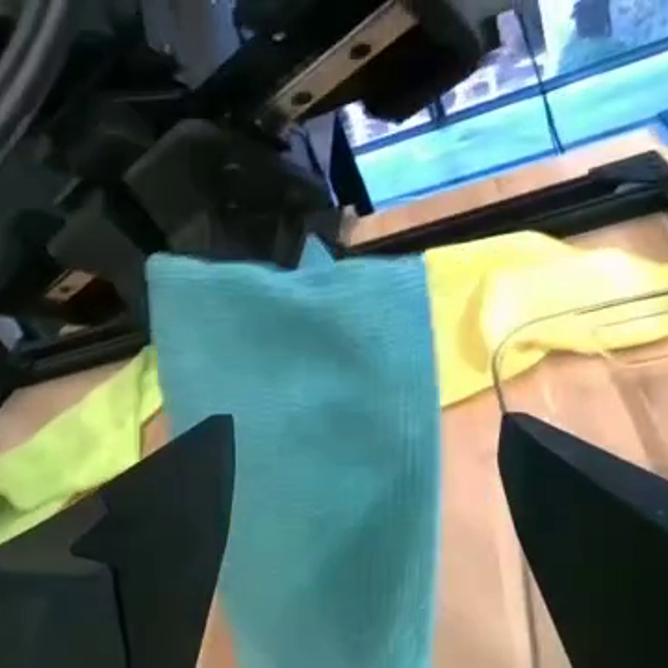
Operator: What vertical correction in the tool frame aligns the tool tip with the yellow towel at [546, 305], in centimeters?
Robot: 8.2 down
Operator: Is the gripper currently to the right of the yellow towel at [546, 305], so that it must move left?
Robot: no
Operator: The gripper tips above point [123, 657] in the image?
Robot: yes
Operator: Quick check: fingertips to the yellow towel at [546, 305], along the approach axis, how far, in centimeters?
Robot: 33.6
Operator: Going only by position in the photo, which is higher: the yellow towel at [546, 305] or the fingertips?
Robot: the yellow towel at [546, 305]
